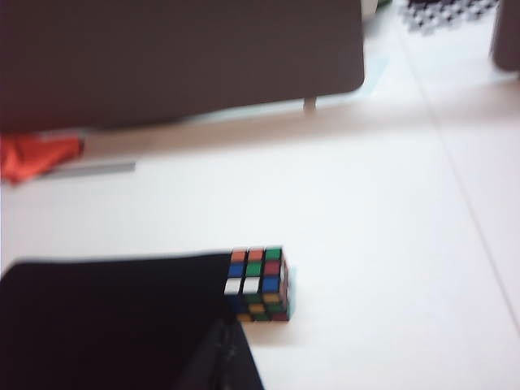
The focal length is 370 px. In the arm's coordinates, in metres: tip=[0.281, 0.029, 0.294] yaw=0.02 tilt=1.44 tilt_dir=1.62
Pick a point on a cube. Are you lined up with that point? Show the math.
Cube: at (258, 283)
Where the gripper would land if lowered vertically: below the image
Offset right in the image ~ -0.042 m
Offset up in the image ~ 0.176 m
Image right, in the arm's axes = (cos(yaw), sin(yaw)) = (cos(0.02), sin(0.02)) = (1.000, 0.020)
Image up, in the arm's axes = (-sin(yaw), cos(yaw)) = (-0.020, 1.000)
Move = offset right * image right + offset up * image up = -0.042 * (1.000, 0.020) + 0.176 * (-0.020, 1.000) = (-0.046, 0.175) m
Target = tip + move = (0.281, 0.029) + (-0.046, 0.175) = (0.235, 0.204) m
Length of the move = sqrt((-0.046)**2 + 0.175**2) = 0.181 m
Lined up (within 0.02 m)? 0.181 >= 0.02, so no
